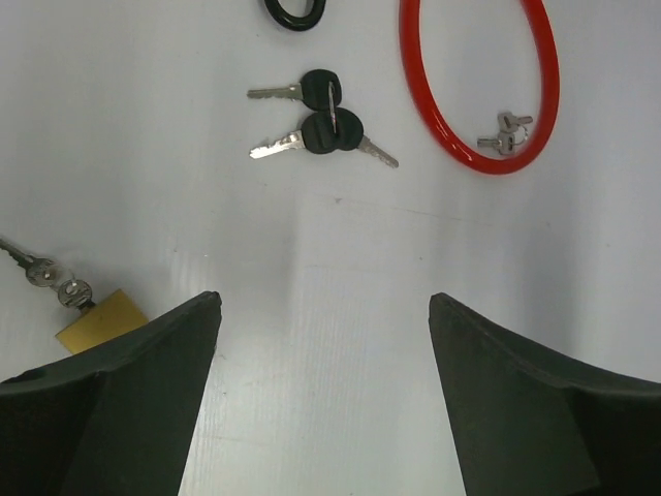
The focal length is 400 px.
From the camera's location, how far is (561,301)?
1.236 feet

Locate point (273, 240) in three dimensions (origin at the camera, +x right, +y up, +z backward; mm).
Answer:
(-38, 8, -254)

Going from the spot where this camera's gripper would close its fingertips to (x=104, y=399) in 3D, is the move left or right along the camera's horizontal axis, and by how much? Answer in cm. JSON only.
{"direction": "left", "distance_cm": 4.0}

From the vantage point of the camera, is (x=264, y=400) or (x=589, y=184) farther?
(x=589, y=184)

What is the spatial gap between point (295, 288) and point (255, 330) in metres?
0.04

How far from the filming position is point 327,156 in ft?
0.89

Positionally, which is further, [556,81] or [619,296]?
[619,296]

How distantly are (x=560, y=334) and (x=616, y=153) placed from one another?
20.2 cm

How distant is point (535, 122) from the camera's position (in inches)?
14.22

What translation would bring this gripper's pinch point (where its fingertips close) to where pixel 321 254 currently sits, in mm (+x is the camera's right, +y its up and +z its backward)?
(-4, 18, -120)

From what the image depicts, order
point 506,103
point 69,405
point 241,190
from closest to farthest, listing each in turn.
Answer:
point 69,405, point 241,190, point 506,103

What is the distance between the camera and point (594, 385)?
0.230 ft

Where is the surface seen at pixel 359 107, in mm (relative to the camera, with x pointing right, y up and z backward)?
(19, 102, -282)

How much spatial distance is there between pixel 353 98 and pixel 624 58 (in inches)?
13.51

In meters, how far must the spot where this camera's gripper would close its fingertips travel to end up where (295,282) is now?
0.11

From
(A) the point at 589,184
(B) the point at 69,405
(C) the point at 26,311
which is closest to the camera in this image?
(B) the point at 69,405

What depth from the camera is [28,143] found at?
199 mm

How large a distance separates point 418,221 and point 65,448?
268 millimetres

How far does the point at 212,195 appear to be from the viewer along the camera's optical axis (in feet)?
0.78

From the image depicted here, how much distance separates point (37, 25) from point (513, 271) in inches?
14.34

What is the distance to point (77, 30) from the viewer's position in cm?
20.8

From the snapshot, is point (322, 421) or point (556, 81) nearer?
point (322, 421)

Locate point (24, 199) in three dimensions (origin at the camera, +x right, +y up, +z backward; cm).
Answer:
(-15.4, 2.7, -19.8)

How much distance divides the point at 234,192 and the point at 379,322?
13.5 centimetres

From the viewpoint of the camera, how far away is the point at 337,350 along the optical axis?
274 millimetres

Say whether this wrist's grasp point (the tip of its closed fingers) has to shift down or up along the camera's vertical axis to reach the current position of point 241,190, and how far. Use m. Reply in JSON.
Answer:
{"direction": "up", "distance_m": 0.057}

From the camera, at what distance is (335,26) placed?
27.3cm
